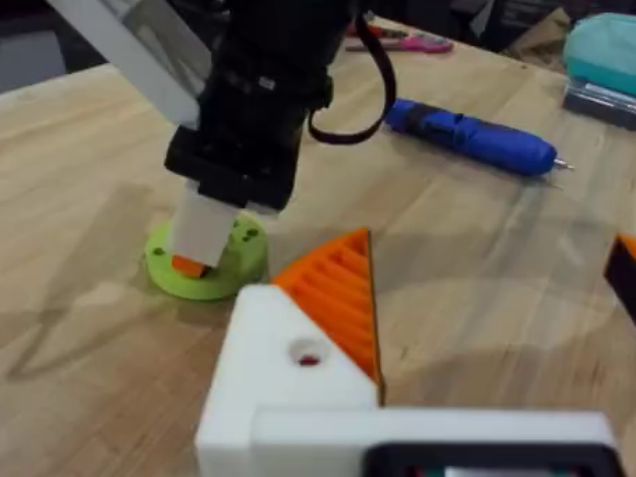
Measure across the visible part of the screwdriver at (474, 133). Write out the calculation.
Actual size ≈ 4.5 cm
Endpoints: (467, 157), (479, 119)
Apparent size = √((479 - 467)² + (157 - 119)²) = 40 px
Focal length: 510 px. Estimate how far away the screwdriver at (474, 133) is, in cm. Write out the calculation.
Depth = focal length × actual size / apparent size = 510 × 4.5 / 40 = 57.4 cm
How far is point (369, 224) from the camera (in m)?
0.467
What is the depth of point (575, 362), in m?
0.373
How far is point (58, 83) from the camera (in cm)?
59.3
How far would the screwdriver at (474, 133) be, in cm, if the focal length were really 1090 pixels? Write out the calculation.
Depth = focal length × actual size / apparent size = 1090 × 4.5 / 40 = 122.6 cm
